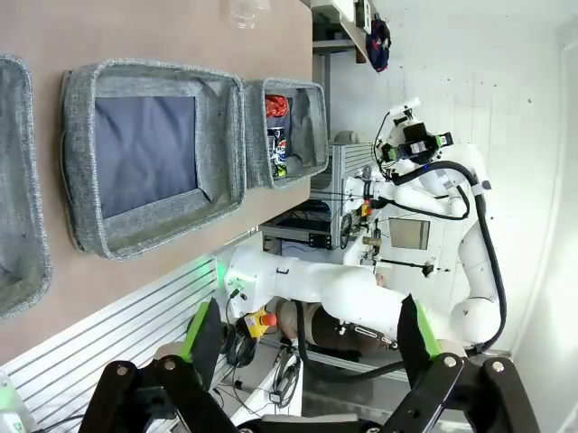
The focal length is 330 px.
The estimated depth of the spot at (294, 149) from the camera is 73 cm.
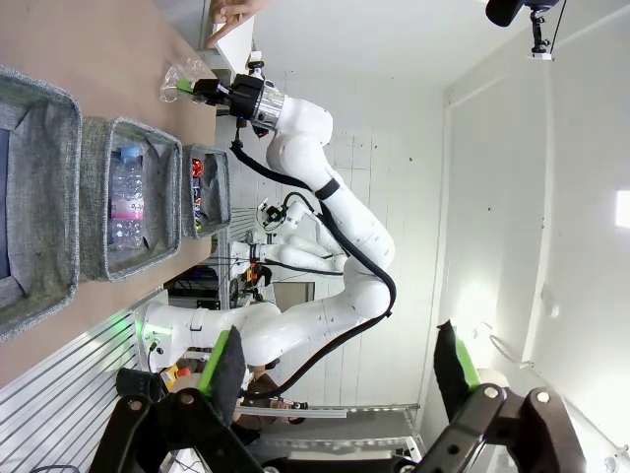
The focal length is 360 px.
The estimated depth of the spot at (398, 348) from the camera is 382 cm.
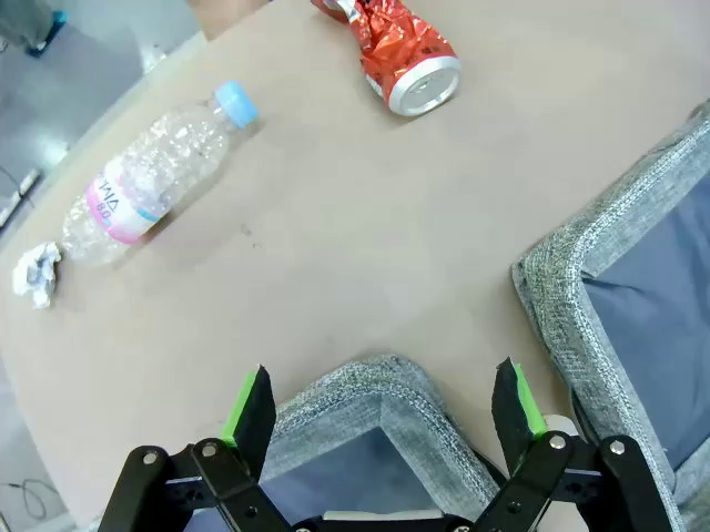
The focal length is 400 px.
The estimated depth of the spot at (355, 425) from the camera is 23 cm.
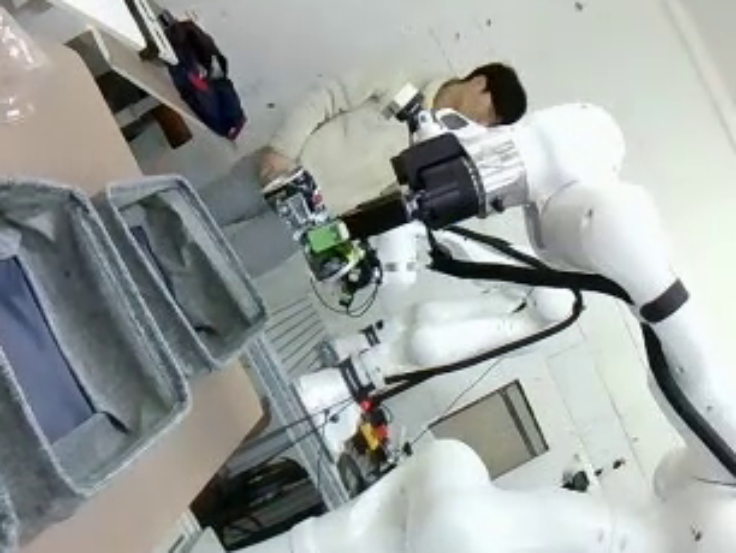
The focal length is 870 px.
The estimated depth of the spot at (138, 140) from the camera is 376 cm.
